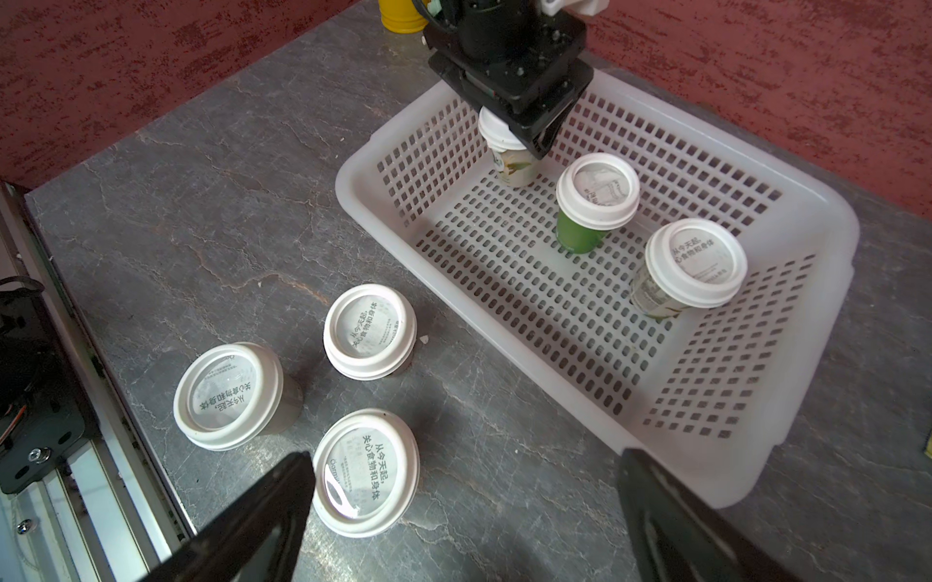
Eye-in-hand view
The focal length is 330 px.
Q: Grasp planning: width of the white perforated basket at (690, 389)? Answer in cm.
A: 35.4
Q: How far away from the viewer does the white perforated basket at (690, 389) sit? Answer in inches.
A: 10.0
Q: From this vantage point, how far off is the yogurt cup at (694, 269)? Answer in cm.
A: 26.8
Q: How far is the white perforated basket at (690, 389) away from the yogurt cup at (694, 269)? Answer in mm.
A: 90
